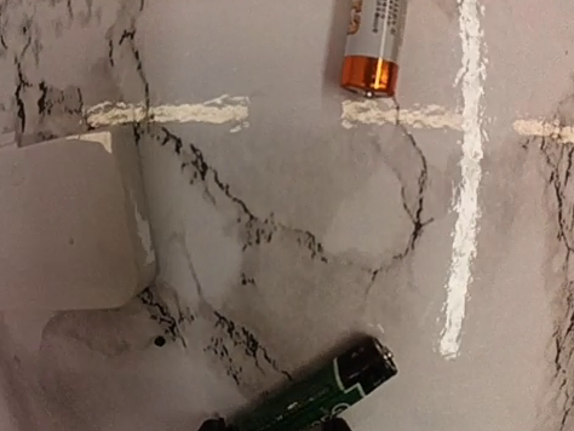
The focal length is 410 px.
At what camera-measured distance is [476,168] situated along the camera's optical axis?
79 millimetres

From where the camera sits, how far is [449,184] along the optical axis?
3.13 inches

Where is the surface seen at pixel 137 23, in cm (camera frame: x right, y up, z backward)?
(-3.0, 4.0, -7.4)

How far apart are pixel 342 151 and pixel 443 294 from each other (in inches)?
1.51

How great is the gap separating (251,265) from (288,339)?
19 mm

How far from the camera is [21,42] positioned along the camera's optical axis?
7.4 centimetres

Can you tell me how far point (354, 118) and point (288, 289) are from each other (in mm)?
38

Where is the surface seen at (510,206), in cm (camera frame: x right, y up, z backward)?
(4.9, 0.2, -8.0)

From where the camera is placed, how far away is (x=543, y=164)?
78mm

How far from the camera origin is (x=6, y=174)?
7.0 centimetres

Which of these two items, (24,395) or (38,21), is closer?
(38,21)

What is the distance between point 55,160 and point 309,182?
50 millimetres

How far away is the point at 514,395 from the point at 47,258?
118 mm

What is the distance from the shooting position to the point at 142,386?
0.300 feet

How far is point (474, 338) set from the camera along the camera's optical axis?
87mm

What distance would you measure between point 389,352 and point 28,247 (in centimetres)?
8.2

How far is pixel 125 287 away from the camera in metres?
0.076

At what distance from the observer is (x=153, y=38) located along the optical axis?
74mm

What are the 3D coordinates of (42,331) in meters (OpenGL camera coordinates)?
(-0.063, -0.030, -0.089)
